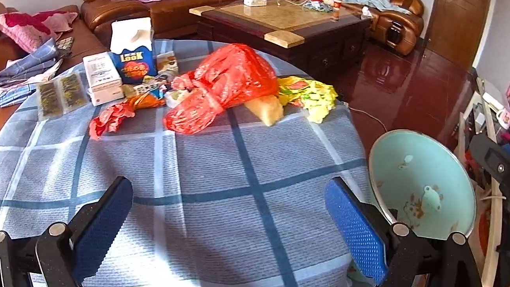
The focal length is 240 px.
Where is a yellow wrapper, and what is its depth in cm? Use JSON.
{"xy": [310, 94], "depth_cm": 31.5}
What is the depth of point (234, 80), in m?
0.31
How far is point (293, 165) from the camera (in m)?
0.27
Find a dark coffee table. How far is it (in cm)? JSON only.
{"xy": [287, 23], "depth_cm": 125.4}
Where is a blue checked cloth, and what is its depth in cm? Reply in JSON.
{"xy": [189, 188], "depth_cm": 25.0}
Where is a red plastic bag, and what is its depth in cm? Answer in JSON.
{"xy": [228, 86], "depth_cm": 30.9}
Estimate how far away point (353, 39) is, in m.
1.57
